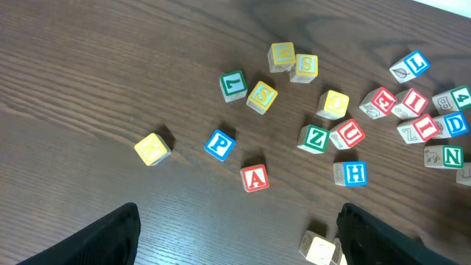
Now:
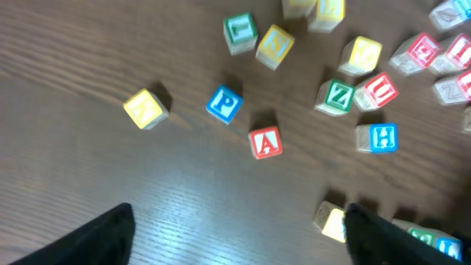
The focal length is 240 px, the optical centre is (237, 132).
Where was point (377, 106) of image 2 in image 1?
[348, 147]
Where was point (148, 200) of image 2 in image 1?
[150, 230]
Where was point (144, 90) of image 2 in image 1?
[152, 133]
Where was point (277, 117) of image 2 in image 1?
[265, 155]
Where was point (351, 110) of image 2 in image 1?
[327, 150]
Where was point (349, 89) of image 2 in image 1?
[324, 133]
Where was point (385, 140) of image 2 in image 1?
[357, 176]
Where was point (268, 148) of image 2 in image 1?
[256, 183]
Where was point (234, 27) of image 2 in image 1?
[228, 81]
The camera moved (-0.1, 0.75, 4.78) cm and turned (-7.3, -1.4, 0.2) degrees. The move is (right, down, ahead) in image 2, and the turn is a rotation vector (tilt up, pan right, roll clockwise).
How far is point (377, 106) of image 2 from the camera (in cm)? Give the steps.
Same point in image 1: (348, 147)
Lens distortion: small
Corrected for the turn = (348, 147) rotated by (7.3, 1.4, -0.2) degrees = (355, 116)
Disparity in x = 355 − 377 = -22 px
Pixels from centre = 355 − 237 = 118 px
Depth = (focal length × move right − pixels from centre × move ahead) ÷ disparity = (240 × (-0.1) − 118 × 4.78) ÷ (-22) = (-24 − 564.04) ÷ (-22) = -588.04 ÷ (-22) = 26.7 cm
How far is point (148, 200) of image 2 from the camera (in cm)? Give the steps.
Same point in image 1: (150, 230)
Lens distortion: small
Corrected for the turn = (150, 230) rotated by (7.3, 1.4, -0.2) degrees = (160, 196)
Disparity in x = 160 − 148 = 12 px
Pixels from centre = 160 − 237 = -77 px
Depth = (focal length × move right − pixels from centre × move ahead) ÷ disparity = (240 × (-0.1) − (-77) × 4.78) ÷ 12 = (-24 − (-368.06)) ÷ 12 = 344.06 ÷ 12 = 28.7 cm
